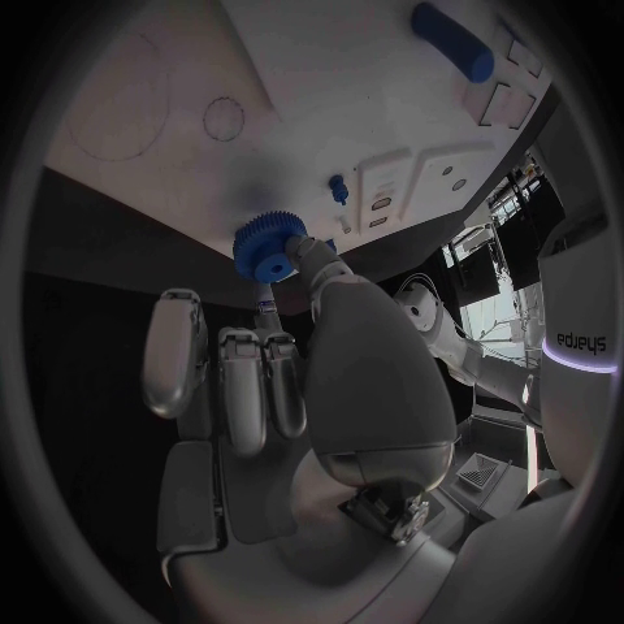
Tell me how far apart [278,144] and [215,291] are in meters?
0.234

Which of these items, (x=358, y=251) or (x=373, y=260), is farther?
(x=373, y=260)

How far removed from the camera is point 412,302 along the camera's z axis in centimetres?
32.5

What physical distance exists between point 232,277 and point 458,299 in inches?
66.74

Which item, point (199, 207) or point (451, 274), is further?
point (451, 274)

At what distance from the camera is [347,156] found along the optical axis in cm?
11.8

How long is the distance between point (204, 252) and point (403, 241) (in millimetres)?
366

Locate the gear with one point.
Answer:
[265,243]

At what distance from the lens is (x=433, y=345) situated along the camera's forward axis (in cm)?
35.3

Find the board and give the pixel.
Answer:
(326, 105)

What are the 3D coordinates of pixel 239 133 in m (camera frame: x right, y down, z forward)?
(-0.040, -0.084, 0.079)

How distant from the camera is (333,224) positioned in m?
0.205

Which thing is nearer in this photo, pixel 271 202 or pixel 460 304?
pixel 271 202

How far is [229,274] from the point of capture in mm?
240

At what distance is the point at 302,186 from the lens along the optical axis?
0.450 feet

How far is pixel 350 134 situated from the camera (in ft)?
0.325

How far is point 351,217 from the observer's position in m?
0.202

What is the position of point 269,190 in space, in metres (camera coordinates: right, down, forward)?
(-0.031, -0.079, 0.129)

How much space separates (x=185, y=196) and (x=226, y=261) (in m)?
0.110
